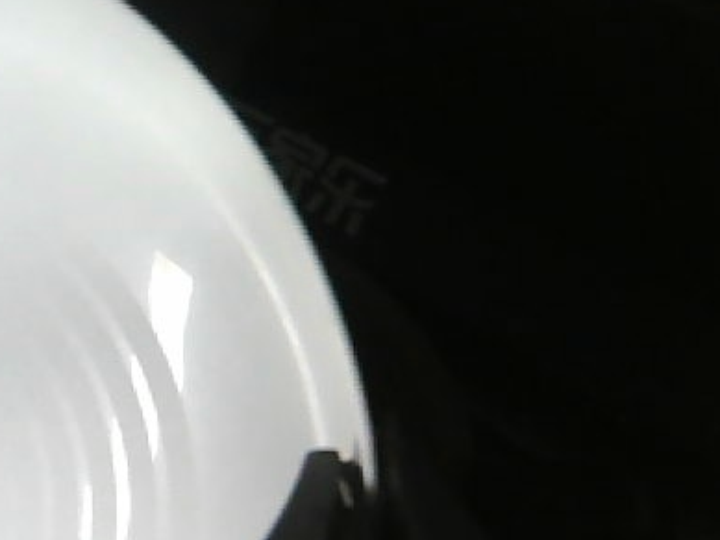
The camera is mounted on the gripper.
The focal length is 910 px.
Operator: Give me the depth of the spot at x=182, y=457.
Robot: The spot at x=182, y=457 sits about 13.6 cm away.
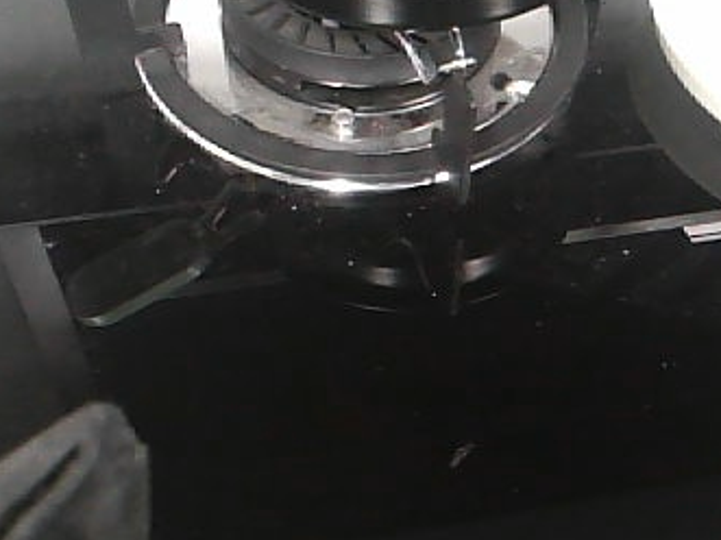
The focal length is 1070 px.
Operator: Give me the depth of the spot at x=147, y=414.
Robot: The spot at x=147, y=414 sits about 33.1 cm away.
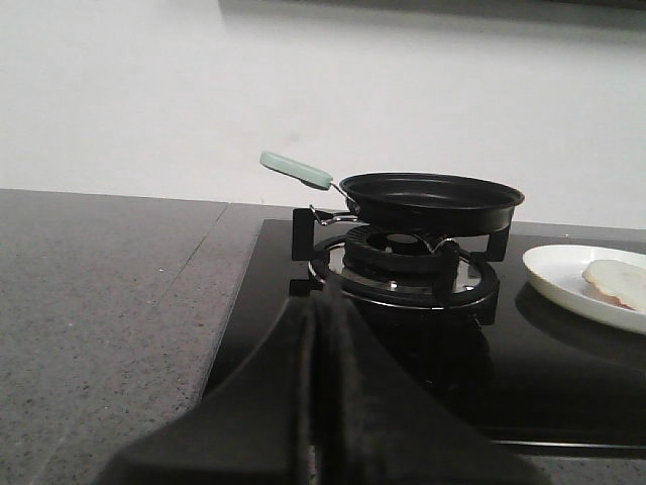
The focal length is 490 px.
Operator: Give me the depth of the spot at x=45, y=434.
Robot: The spot at x=45, y=434 sits about 24.5 cm away.
